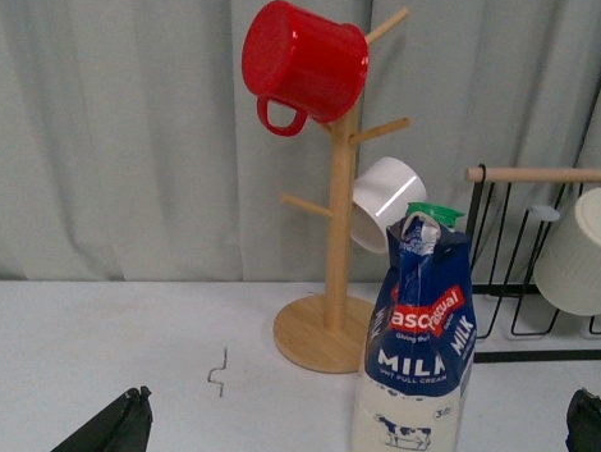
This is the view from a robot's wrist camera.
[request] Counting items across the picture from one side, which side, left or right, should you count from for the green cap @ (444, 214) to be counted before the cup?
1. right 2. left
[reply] 1
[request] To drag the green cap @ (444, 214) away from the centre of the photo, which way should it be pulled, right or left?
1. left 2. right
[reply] 2
